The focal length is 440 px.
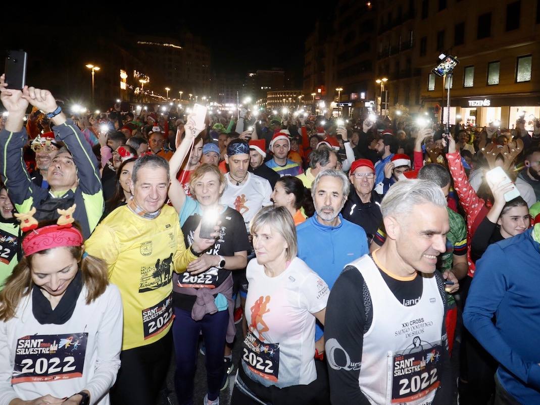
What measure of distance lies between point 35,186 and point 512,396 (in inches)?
166

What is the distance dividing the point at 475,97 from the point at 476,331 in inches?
1326

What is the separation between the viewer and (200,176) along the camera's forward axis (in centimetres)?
441

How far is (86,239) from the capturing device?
3.75 meters

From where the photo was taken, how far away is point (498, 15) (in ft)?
95.0

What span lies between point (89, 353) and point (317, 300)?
1.53m

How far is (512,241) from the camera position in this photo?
301 centimetres

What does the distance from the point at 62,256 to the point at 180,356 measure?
172 cm

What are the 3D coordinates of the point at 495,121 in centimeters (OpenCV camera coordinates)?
(1085, -387, 2067)

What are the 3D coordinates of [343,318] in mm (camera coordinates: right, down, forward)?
(392, 615, 2322)

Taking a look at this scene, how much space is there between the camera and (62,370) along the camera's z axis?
2.78m

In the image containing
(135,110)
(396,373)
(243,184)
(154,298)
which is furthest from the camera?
(135,110)

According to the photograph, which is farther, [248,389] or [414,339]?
[248,389]

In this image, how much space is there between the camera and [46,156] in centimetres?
560

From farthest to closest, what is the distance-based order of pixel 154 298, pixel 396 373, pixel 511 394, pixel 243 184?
pixel 243 184, pixel 154 298, pixel 511 394, pixel 396 373

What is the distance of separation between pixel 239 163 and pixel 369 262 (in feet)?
11.5

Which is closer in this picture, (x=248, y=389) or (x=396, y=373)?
(x=396, y=373)

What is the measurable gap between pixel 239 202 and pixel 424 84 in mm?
39625

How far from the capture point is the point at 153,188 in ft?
11.7

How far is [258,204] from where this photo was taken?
5.76 m

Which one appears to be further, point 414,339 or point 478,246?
point 478,246

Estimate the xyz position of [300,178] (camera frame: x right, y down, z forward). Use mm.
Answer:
(437, -344, 6291)

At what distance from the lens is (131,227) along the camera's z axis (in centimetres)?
353
